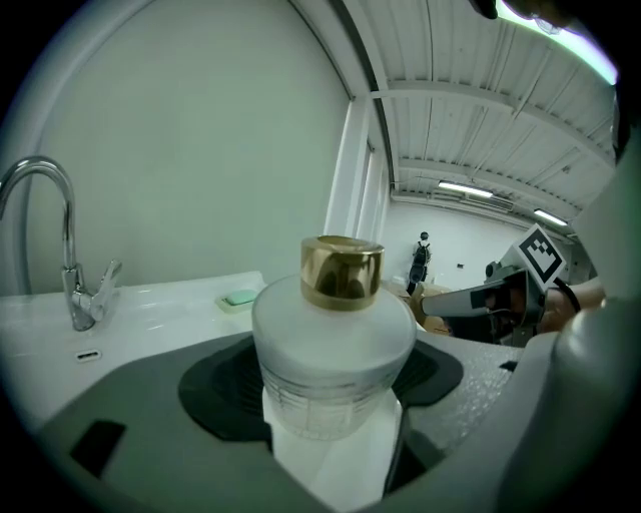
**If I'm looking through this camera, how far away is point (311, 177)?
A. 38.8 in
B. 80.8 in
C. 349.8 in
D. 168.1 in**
A

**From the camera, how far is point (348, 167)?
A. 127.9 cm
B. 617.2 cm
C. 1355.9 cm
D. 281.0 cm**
A

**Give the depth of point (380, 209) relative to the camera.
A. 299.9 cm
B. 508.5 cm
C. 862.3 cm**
A

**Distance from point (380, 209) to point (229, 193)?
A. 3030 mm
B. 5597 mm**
A

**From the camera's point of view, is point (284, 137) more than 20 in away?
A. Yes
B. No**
A

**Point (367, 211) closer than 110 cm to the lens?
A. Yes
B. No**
B

